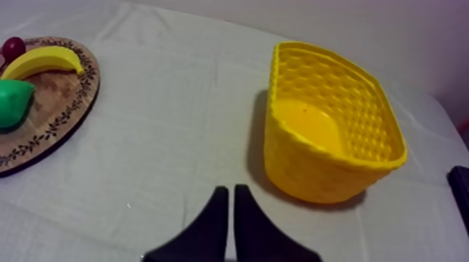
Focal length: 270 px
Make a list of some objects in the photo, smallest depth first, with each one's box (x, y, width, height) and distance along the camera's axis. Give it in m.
- green toy pepper: [0, 80, 34, 48]; 0.247 m
- round wooden plate: [0, 37, 100, 139]; 0.311 m
- yellow toy banana: [1, 46, 83, 33]; 0.317 m
- yellow plastic basket: [264, 42, 143, 161]; 0.423 m

